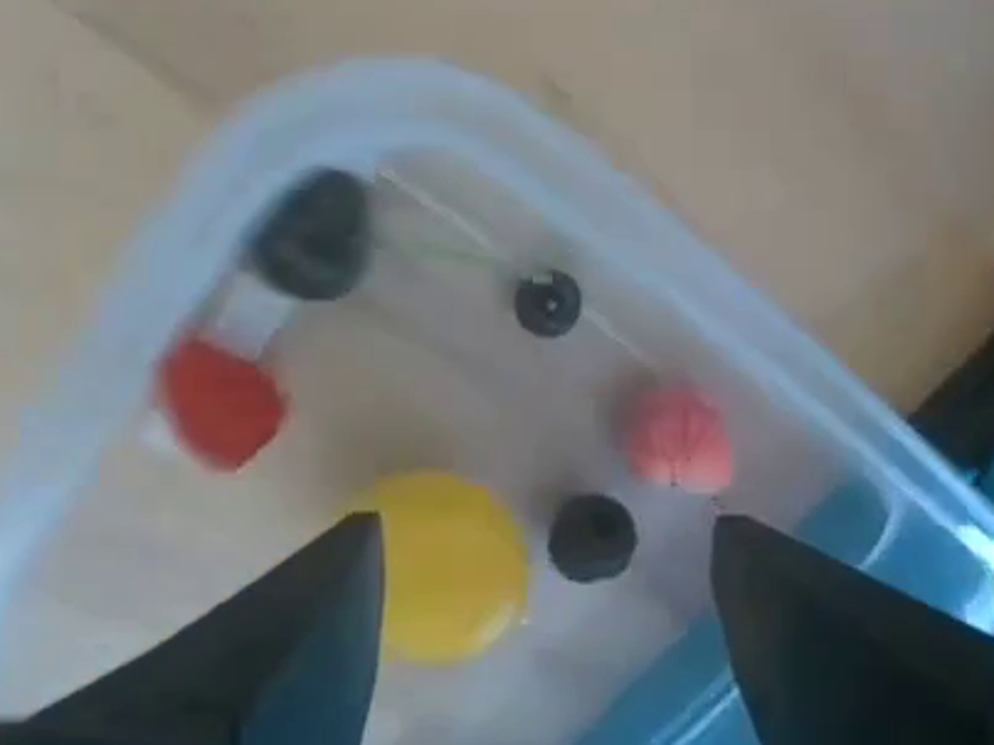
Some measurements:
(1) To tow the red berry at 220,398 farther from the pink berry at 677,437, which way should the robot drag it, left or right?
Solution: left
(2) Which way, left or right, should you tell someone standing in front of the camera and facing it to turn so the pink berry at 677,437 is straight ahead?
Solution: left
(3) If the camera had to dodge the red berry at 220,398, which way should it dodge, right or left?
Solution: right
